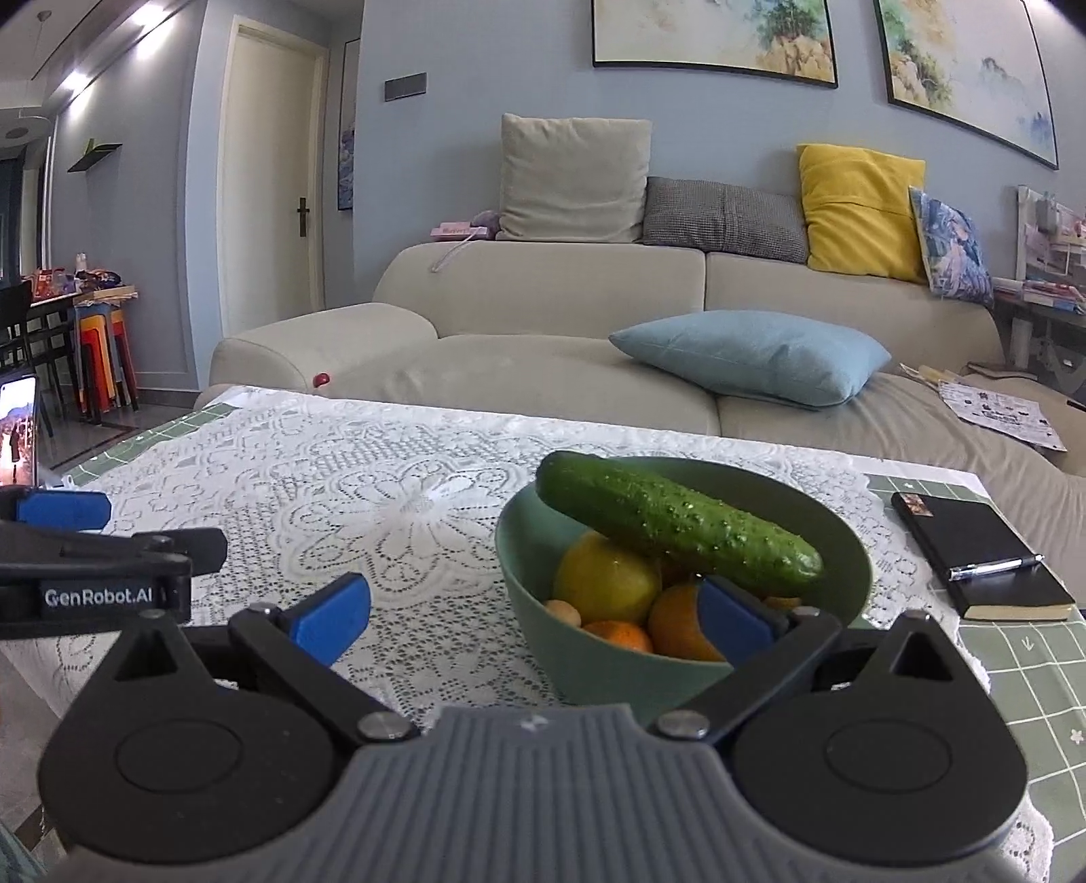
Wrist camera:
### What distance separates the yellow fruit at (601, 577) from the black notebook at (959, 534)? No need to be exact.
Roughly 0.38 metres.

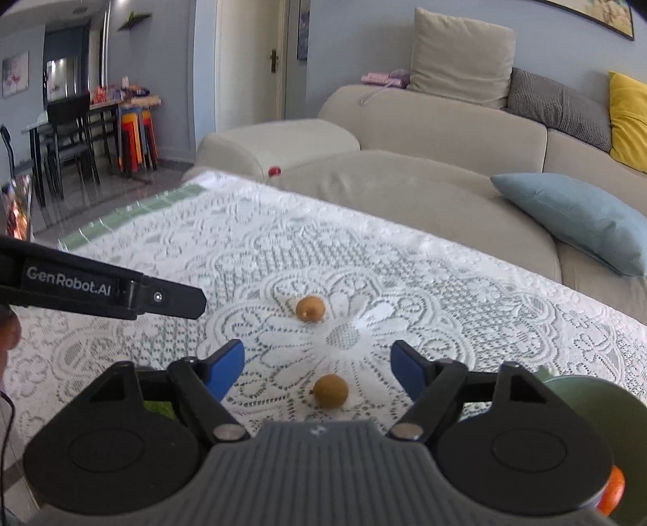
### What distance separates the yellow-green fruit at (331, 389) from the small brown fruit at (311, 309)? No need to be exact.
Roughly 0.09 metres.

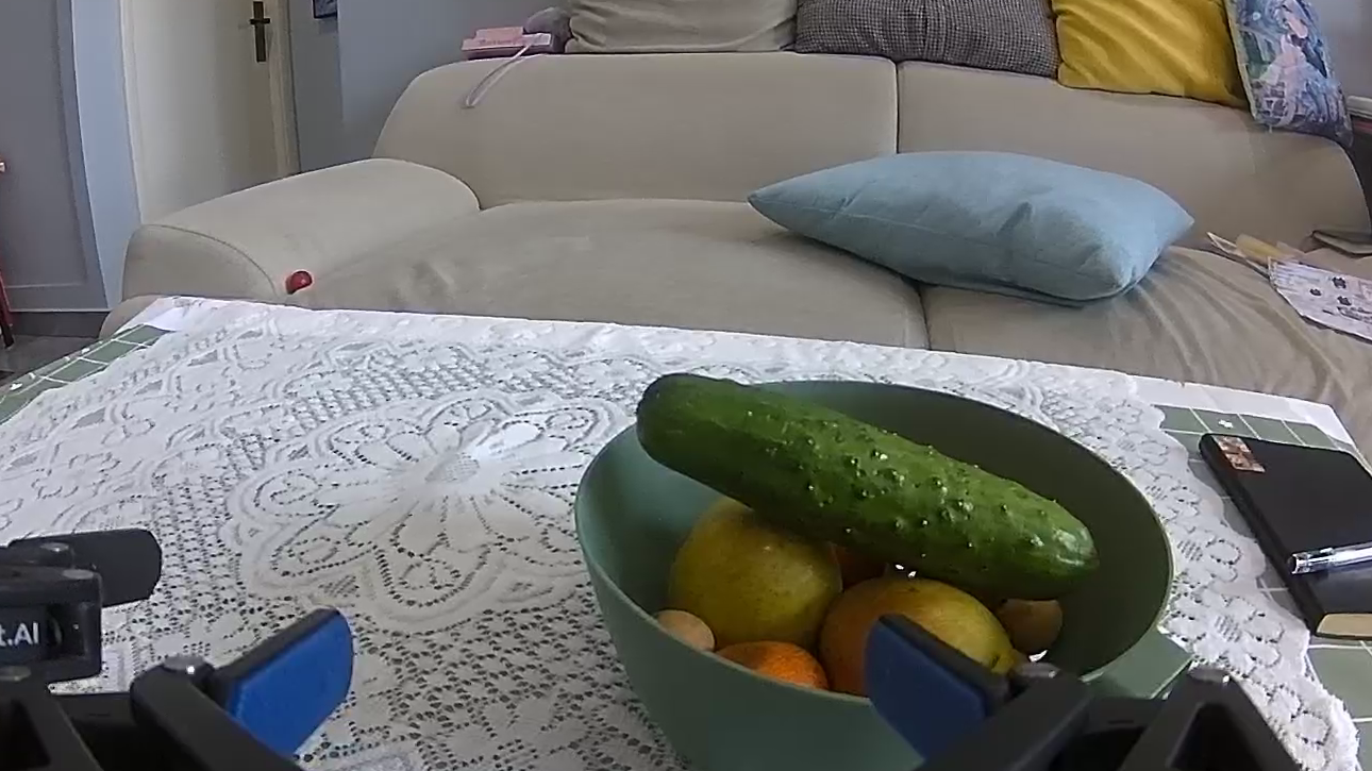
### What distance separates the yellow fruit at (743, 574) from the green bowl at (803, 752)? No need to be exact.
Roughly 0.08 metres.

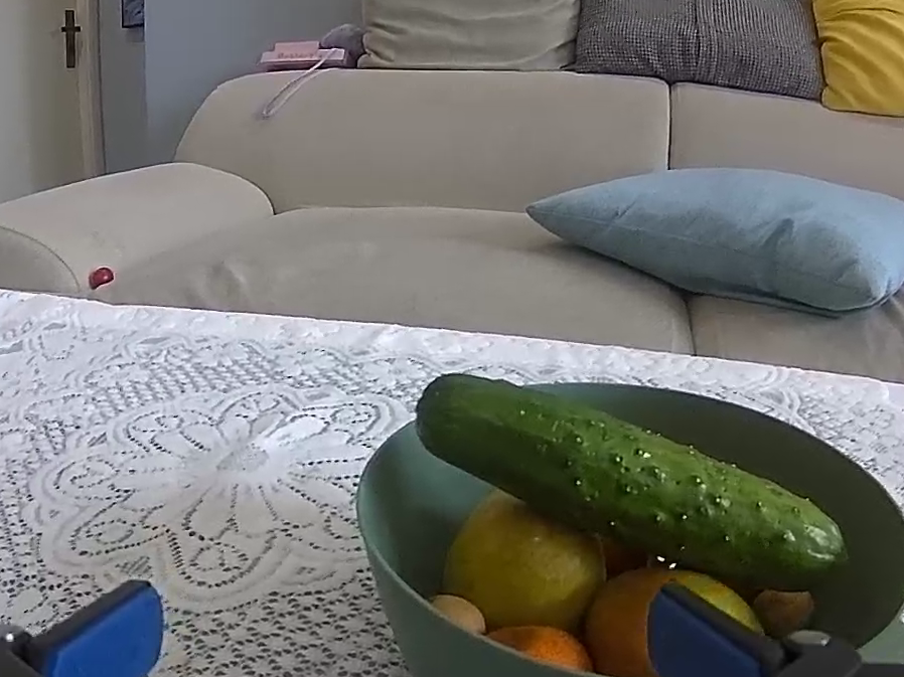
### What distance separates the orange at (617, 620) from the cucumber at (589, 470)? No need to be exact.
Roughly 0.05 metres.

